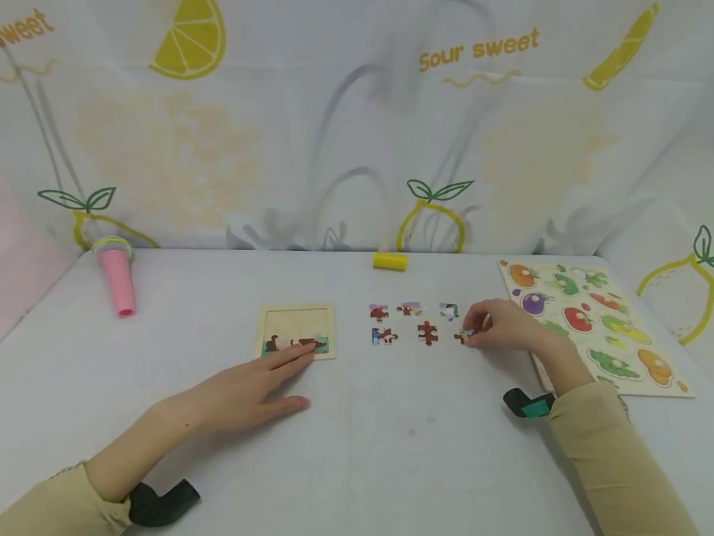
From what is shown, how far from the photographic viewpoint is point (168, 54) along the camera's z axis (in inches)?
17.36

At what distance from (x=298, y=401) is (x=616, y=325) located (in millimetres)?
496

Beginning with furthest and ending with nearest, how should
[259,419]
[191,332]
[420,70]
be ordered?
1. [191,332]
2. [420,70]
3. [259,419]

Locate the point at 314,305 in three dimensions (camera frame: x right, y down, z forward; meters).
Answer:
(-0.065, 0.064, 0.555)

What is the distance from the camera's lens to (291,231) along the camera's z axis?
2.106 feet

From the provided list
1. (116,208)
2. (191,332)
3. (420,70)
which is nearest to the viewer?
(420,70)

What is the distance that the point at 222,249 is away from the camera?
2.162ft

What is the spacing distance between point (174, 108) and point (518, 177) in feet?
1.707

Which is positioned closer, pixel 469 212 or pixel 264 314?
pixel 264 314

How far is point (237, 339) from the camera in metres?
0.503

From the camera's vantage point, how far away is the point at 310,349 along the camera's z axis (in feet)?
1.592

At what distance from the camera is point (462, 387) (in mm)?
450

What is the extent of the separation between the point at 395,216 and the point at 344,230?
9.8 centimetres

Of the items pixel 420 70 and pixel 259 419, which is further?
pixel 420 70

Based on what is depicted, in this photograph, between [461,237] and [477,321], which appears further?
[461,237]

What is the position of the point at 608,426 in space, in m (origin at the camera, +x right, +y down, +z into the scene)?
(0.250, 0.175, 0.326)

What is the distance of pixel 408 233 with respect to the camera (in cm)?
65.6

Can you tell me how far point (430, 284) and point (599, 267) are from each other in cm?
33.4

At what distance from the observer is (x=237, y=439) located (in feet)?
1.304

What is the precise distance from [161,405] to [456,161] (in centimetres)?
51.5

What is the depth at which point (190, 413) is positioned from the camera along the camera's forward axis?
1.100 feet

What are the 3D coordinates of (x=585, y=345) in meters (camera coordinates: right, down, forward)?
(0.346, 0.130, 0.499)

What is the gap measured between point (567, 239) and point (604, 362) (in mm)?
282
